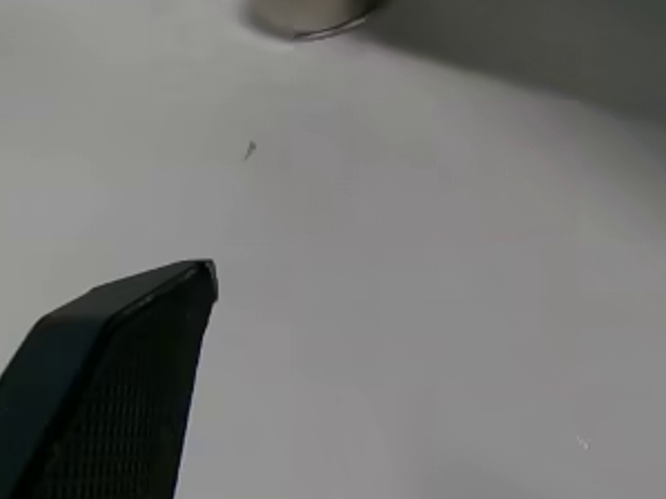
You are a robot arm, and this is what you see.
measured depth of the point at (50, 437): 3 inches
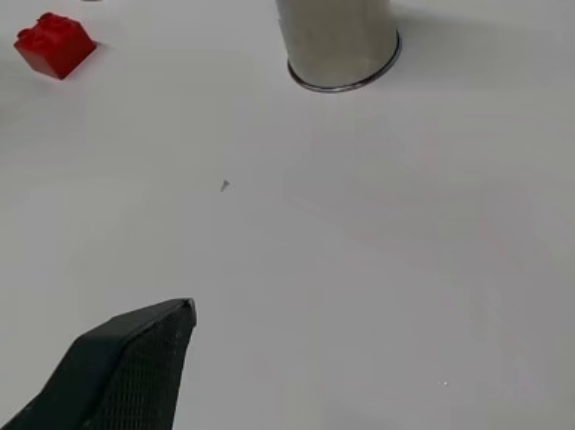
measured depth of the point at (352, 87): 12 inches
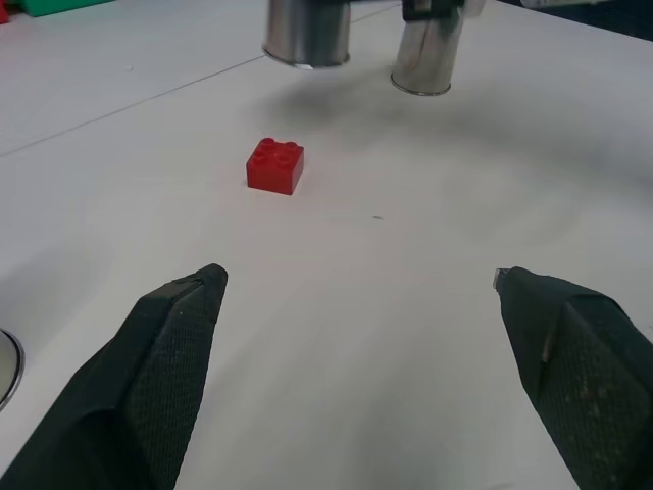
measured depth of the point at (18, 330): 8 inches
